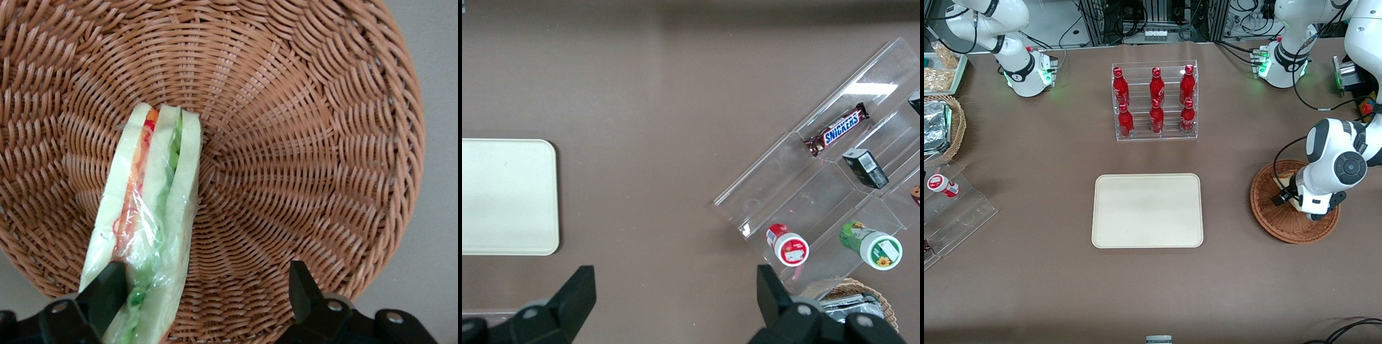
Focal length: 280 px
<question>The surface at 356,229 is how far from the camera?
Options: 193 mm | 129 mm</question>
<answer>193 mm</answer>
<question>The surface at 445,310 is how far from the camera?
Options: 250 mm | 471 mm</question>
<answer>250 mm</answer>
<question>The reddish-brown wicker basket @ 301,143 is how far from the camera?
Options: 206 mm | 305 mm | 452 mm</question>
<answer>206 mm</answer>
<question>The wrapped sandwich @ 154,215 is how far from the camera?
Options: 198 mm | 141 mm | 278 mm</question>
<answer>141 mm</answer>
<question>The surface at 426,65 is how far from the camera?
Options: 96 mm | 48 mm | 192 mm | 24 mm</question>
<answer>192 mm</answer>
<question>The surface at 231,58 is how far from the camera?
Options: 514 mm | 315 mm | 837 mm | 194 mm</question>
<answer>194 mm</answer>
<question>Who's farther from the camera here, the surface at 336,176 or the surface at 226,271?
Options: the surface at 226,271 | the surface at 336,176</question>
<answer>the surface at 226,271</answer>
